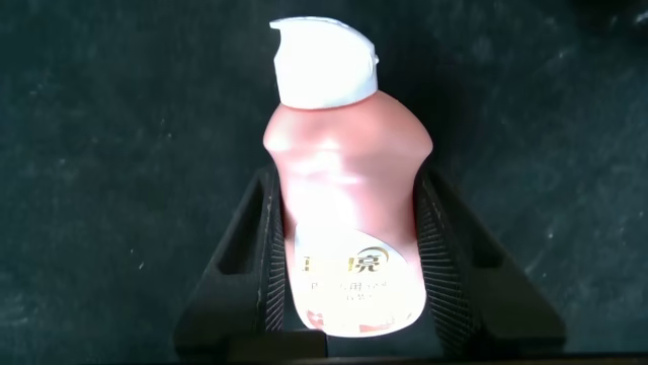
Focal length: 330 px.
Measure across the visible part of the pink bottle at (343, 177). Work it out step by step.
True size: about 4.1 cm
Opposite edges: (280, 175), (413, 180)
Apparent size = sqrt((413 - 280)^2 + (180 - 175)^2) = 133 px
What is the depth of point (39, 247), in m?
0.129
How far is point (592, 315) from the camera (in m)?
0.190
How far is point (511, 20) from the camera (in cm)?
10.3
